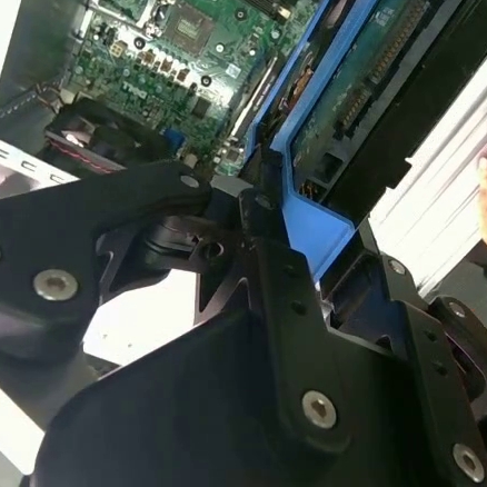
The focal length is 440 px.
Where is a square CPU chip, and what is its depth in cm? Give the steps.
Pixel: (188, 30)
Opposite edges: (176, 46), (199, 12)
Size in the image = √((199 − 176)² + (46 − 12)²) = 41 px
True size ≈ 4.0 cm
Distance = focal length × true size / size in the image = 440 × 4.0 / 41 = 42.9 cm
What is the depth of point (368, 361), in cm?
8.9
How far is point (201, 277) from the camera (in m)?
0.114
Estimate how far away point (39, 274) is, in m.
0.069
